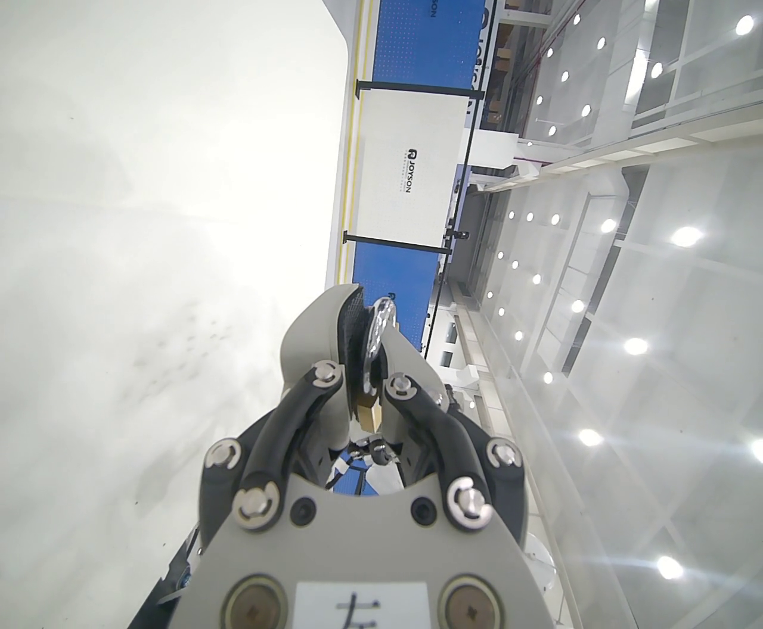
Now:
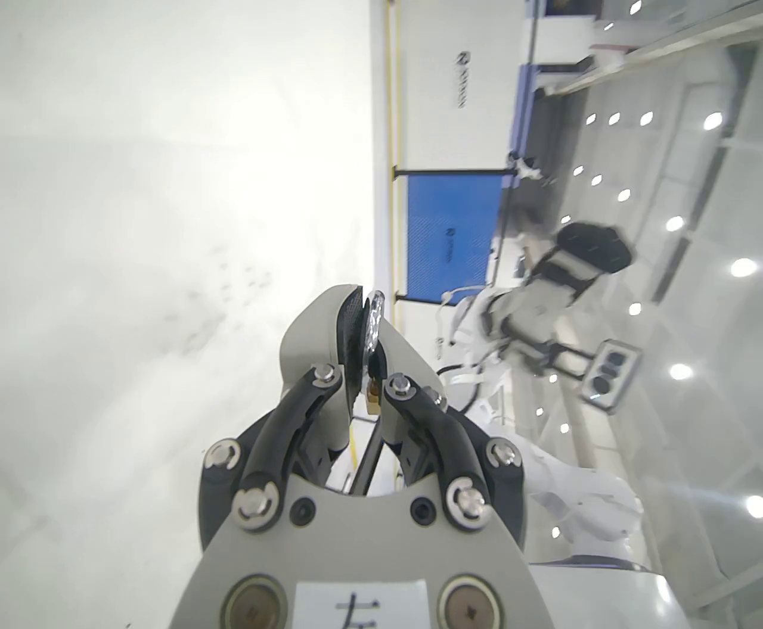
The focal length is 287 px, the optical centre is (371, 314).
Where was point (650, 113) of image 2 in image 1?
[557, 215]
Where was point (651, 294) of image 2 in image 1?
[561, 365]
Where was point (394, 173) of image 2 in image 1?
[344, 237]
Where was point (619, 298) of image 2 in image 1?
[535, 367]
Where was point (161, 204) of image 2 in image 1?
[154, 262]
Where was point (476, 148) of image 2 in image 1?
[418, 227]
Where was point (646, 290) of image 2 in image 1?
[556, 361]
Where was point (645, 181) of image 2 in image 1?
[554, 269]
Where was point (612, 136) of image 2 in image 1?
[528, 230]
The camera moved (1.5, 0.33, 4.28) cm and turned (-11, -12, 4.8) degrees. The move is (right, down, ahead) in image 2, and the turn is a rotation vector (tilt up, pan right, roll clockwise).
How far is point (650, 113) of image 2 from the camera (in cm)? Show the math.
Match in image 1: (557, 215)
Lens distortion: too large to triangulate
Estimated depth ≈ 432.2 cm
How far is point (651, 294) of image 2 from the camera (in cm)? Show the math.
Match in image 1: (561, 365)
Lens distortion: too large to triangulate
Estimated depth ≈ 434.5 cm
